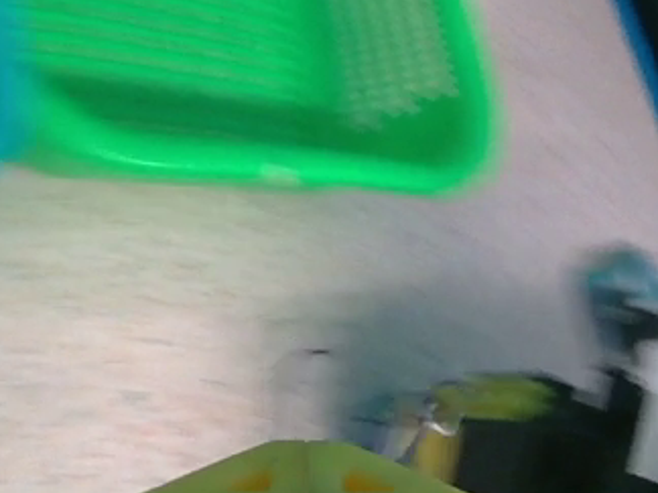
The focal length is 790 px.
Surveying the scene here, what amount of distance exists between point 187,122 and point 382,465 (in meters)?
0.329

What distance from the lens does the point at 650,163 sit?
2.326 feet

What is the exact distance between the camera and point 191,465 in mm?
342

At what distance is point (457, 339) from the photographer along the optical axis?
474mm

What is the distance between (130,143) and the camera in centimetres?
26.0

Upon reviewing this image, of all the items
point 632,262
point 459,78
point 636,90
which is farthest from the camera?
point 636,90

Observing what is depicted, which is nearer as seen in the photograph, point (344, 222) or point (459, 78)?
point (459, 78)

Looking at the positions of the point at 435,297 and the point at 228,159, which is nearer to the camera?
the point at 228,159

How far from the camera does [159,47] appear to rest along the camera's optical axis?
39.7 centimetres

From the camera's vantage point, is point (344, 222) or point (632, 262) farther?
point (344, 222)

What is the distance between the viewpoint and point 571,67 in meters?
0.675

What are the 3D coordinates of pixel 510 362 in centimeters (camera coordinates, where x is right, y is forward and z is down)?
(11.2, 49.8, 7.1)

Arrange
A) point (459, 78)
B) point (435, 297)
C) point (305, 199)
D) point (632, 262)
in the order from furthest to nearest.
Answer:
1. point (435, 297)
2. point (305, 199)
3. point (459, 78)
4. point (632, 262)

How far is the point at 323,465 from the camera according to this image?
84mm

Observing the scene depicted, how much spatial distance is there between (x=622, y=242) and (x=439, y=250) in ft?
0.710

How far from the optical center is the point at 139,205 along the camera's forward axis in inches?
14.38

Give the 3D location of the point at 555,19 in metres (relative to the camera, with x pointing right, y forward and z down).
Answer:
(0.198, 0.687, -0.199)

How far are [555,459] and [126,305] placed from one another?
18.8 cm

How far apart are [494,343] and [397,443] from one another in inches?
6.13

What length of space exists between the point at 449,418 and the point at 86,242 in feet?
0.566

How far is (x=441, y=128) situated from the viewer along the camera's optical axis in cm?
39.9

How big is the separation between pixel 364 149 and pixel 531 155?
209mm

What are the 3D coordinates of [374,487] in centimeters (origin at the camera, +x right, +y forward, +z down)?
(0.4, 8.1, 2.4)
